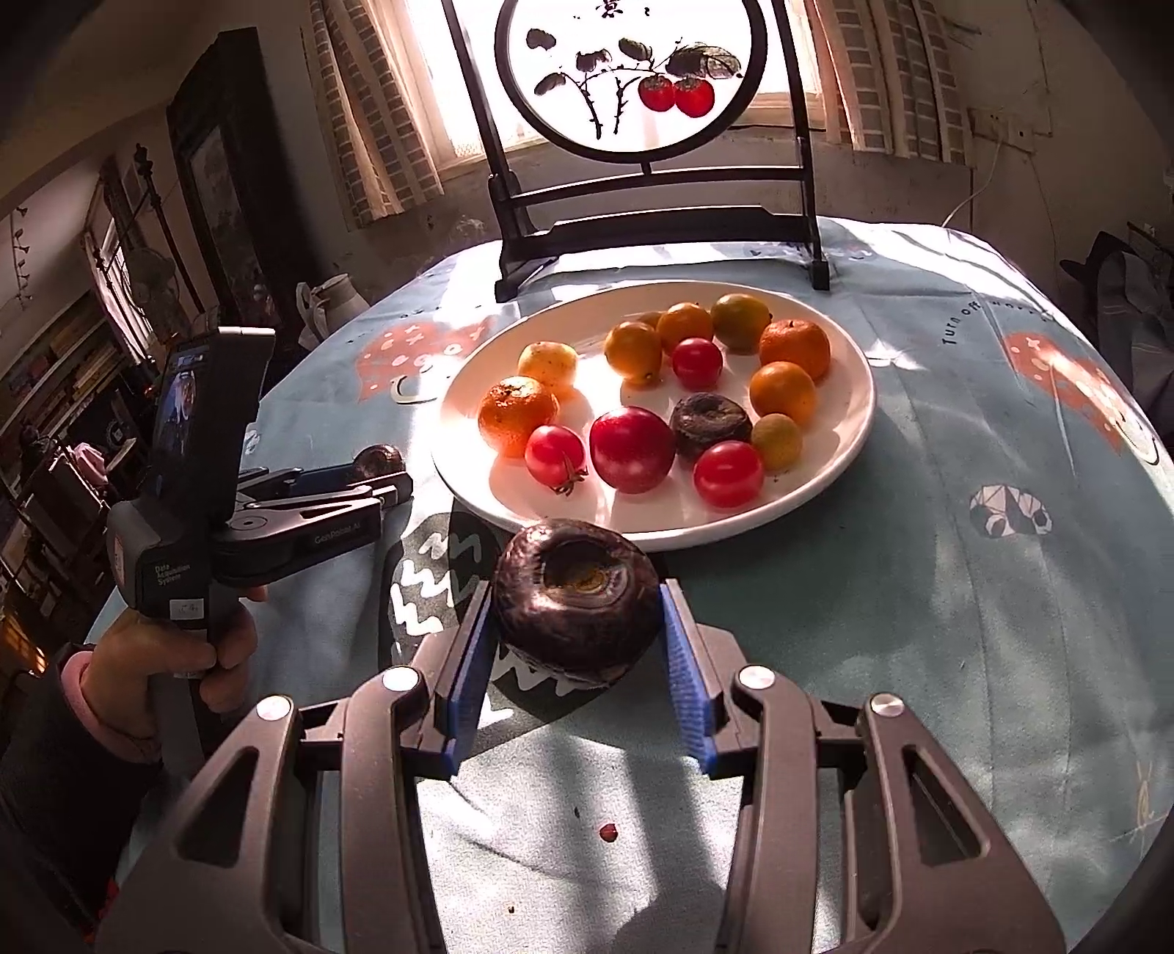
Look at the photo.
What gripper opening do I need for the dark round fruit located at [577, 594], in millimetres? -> Approximately 46 mm.
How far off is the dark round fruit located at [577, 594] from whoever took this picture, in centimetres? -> It's about 11.2 cm away.
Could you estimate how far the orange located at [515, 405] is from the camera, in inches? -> It's roughly 9.1 in from the lens.
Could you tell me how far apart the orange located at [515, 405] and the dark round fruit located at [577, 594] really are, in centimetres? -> About 14.1 cm, straight-line.
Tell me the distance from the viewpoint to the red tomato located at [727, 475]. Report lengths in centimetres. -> 18.0 cm or so.
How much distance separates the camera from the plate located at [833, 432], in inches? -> That's 8.0 in.
